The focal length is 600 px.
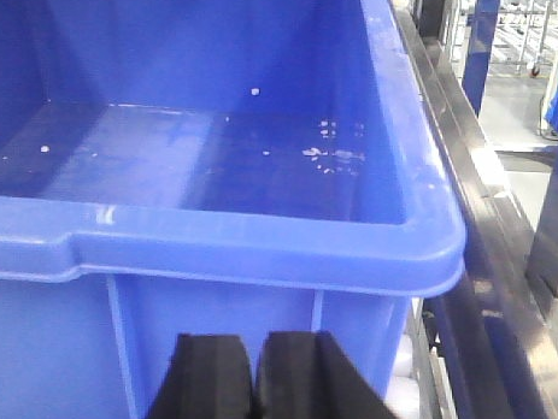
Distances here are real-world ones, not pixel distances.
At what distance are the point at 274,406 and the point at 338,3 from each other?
21.91 inches

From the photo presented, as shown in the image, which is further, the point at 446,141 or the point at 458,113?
the point at 458,113

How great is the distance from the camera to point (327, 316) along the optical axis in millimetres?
198

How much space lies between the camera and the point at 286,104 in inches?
25.32

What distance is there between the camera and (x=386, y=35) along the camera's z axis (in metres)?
0.337

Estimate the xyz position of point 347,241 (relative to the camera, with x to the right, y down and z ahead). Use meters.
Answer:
(0.020, 0.009, 0.177)

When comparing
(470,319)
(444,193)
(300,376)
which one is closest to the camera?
(300,376)

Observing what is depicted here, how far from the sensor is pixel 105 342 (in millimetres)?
211

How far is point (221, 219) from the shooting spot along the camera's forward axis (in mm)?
181

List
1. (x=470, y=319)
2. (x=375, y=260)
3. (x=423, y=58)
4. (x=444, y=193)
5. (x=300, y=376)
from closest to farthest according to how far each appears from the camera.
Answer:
(x=300, y=376) → (x=375, y=260) → (x=444, y=193) → (x=470, y=319) → (x=423, y=58)

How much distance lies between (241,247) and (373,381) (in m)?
0.080

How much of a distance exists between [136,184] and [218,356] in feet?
1.418

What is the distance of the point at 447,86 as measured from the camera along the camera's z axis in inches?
29.26

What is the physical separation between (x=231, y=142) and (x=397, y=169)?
389 mm

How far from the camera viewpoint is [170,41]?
61.5 cm

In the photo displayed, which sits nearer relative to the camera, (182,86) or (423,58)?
(182,86)

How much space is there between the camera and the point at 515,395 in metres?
0.343

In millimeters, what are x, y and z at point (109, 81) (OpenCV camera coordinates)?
(-182, -138, 638)

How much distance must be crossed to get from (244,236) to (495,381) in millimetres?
261

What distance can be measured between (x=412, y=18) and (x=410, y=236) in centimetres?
85.0

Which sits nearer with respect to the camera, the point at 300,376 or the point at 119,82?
the point at 300,376

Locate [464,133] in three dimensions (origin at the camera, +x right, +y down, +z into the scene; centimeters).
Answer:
(18.8, -7.8, 61.7)

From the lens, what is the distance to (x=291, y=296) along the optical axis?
0.194 m
